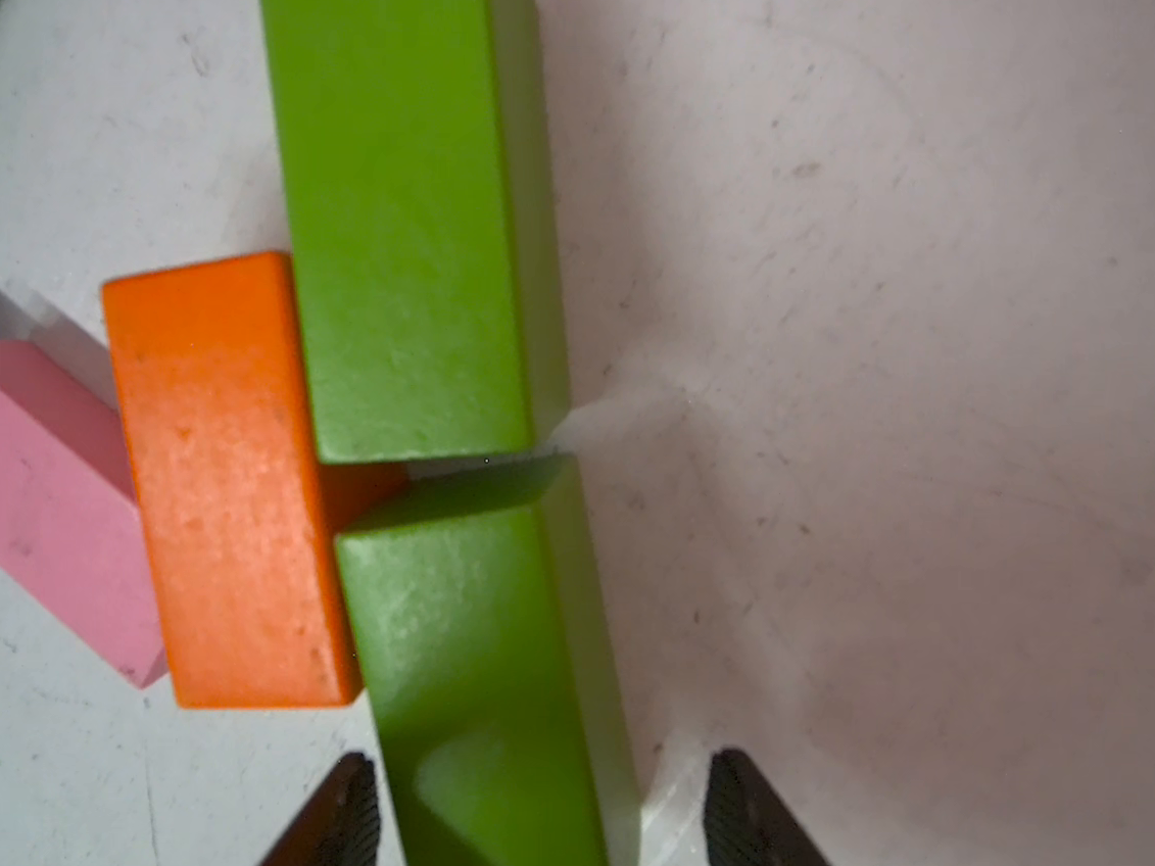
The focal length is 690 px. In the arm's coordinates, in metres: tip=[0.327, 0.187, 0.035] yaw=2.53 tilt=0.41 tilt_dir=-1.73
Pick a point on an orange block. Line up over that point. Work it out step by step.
Orange block: pixel (245, 508)
Spot straight below the gripper: (553, 789)
Offset right in the picture ≈ -0.043 m
Offset up in the picture ≈ 0.037 m
Picture right, in the arm's axes = (cos(yaw), sin(yaw)) = (cos(2.53), sin(2.53)) = (-0.819, 0.574)
Picture up, in the arm's axes = (-sin(yaw), cos(yaw)) = (-0.574, -0.819)
Move = offset right × picture right + offset up × picture up = -0.043 × (-0.819, 0.574) + 0.037 × (-0.574, -0.819) = (0.014, -0.055) m
New position = tip + move = (0.327, 0.187) + (0.014, -0.055) = (0.341, 0.132) m
Distance to move = √(0.014² + (-0.055)²) = 0.057 m
Lined up already (within 0.02 m)? 0.057 ≥ 0.02, so no
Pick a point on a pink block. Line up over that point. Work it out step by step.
Pink block: pixel (13, 456)
Spot straight below the gripper: (553, 789)
Offset right in the picture ≈ -0.099 m
Offset up in the picture ≈ 0.038 m
Picture right, in the arm's axes = (cos(yaw), sin(yaw)) = (cos(2.53), sin(2.53)) = (-0.819, 0.574)
Picture up, in the arm's axes = (-sin(yaw), cos(yaw)) = (-0.574, -0.819)
Move = offset right × picture right + offset up × picture up = -0.099 × (-0.819, 0.574) + 0.038 × (-0.574, -0.819) = (0.059, -0.088) m
New position = tip + move = (0.327, 0.187) + (0.059, -0.088) = (0.386, 0.099) m
Distance to move = √(0.059² + (-0.088)²) = 0.106 m
Lined up already (within 0.02 m)? 0.106 ≥ 0.02, so no
